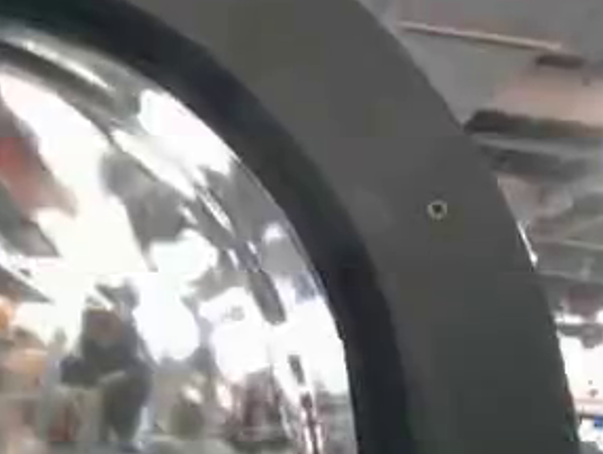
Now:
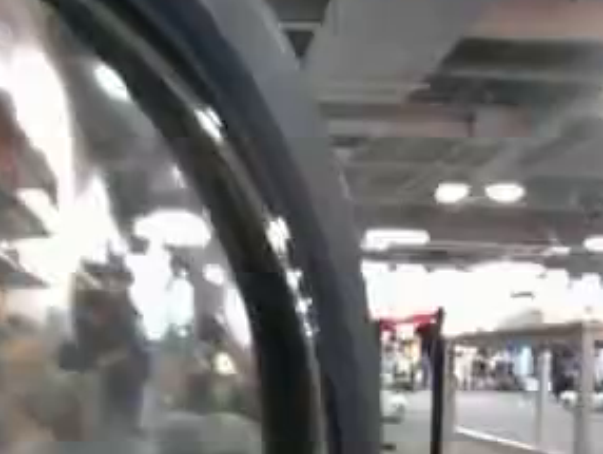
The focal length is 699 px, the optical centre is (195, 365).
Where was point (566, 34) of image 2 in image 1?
[579, 116]
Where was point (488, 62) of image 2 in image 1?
[503, 134]
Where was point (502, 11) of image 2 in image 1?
[522, 89]
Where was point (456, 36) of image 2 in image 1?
[474, 107]
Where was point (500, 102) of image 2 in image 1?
[515, 172]
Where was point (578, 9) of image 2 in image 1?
[595, 94]
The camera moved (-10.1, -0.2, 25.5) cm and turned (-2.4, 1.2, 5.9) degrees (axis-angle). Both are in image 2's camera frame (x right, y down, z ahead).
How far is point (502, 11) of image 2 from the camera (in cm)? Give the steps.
Match in image 1: (522, 89)
Lens distortion: small
With the camera's turn undone = (522, 89) rotated by (2.4, -1.2, -5.9) degrees = (478, 25)
Shift in x = 478 − 502 = -24 px
Pixels from centre = 478 − 195 = 283 px
Depth = (focal length × move right − pixels from centre × move ahead) ÷ shift = (699 × (-10.1) − 283 × 25.5) ÷ (-24) = (-7059.9 − 7216.5) ÷ (-24) = -14276.4 ÷ (-24) = 594.9 cm
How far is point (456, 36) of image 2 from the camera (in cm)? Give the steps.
Match in image 1: (474, 107)
Lens distortion: small
With the camera's turn undone = (474, 107) rotated by (2.4, -1.2, -5.9) degrees = (432, 48)
Shift in x = 432 − 456 = -24 px
Pixels from centre = 432 − 195 = 237 px
Depth = (focal length × move right − pixels from centre × move ahead) ÷ shift = (699 × (-10.1) − 237 × 25.5) ÷ (-24) = (-7059.9 − 6043.5) ÷ (-24) = -13103.4 ÷ (-24) = 546.0 cm
